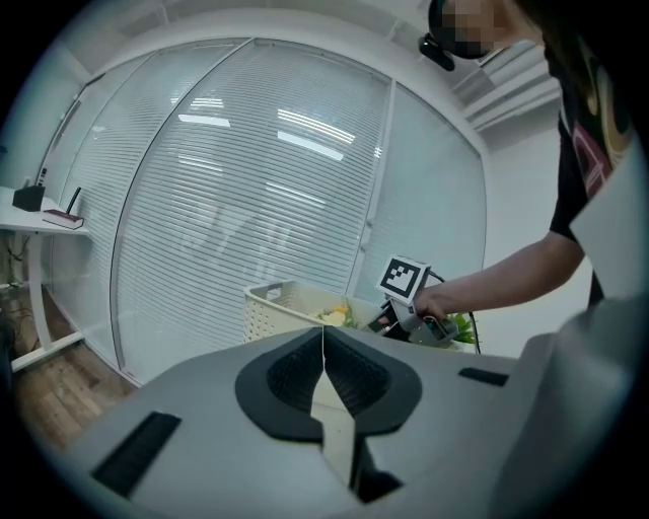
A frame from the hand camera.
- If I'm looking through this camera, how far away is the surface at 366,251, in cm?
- approximately 61.9 centimetres
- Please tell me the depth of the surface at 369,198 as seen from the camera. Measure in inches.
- approximately 24.3 inches
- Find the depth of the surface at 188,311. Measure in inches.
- approximately 18.0 inches
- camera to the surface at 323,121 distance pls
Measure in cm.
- approximately 56.4 centimetres
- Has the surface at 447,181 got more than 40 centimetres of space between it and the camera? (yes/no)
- yes
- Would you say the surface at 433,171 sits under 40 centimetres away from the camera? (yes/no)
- no
